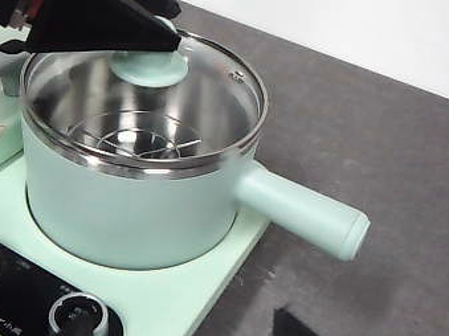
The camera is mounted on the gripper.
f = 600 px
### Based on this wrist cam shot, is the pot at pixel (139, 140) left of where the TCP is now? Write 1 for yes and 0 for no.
1

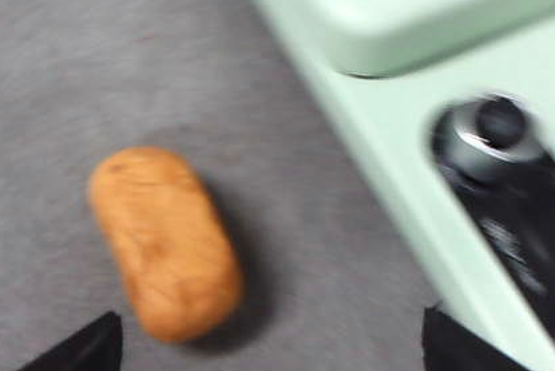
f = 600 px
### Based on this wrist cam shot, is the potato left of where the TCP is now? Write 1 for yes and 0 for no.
1

